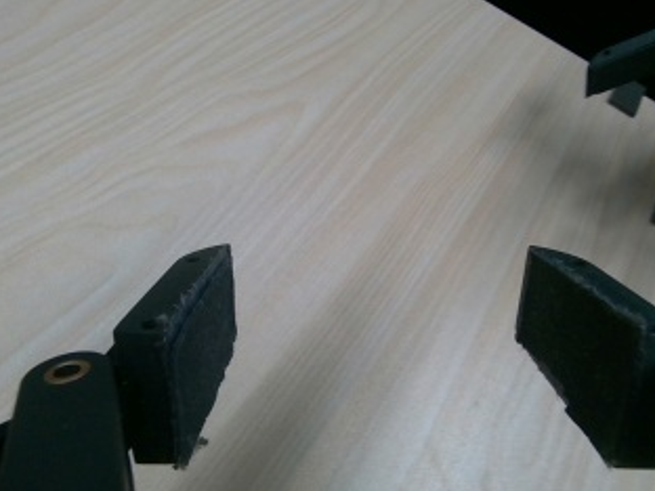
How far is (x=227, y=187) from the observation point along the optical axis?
198 mm

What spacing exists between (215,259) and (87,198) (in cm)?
11.5

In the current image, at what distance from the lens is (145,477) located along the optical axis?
12.6cm

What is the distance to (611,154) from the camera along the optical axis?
0.935 feet

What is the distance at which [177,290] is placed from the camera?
0.079m

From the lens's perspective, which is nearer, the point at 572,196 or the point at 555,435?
the point at 555,435

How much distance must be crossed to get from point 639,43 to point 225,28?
216mm

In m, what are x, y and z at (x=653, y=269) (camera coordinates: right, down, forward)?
(0.173, 0.013, 0.236)

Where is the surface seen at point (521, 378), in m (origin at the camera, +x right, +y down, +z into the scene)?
(0.078, 0.054, 0.181)

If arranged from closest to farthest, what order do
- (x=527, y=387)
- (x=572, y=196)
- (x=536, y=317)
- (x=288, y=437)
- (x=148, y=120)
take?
(x=536, y=317) < (x=288, y=437) < (x=527, y=387) < (x=148, y=120) < (x=572, y=196)

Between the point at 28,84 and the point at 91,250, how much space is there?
0.308ft

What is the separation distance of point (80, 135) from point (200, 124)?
5.0 cm

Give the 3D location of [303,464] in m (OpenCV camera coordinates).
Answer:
(-0.008, 0.070, 0.144)

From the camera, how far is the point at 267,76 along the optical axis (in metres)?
0.247

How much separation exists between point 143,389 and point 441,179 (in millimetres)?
195

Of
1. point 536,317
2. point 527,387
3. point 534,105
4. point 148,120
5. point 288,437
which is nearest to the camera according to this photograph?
point 536,317

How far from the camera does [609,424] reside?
0.071 metres

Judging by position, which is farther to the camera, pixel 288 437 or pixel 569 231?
pixel 569 231

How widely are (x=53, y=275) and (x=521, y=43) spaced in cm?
33.9

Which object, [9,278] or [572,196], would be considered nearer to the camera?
[9,278]

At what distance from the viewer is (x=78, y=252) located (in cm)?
16.6

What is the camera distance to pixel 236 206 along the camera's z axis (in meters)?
0.194

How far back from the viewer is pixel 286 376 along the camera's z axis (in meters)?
0.159
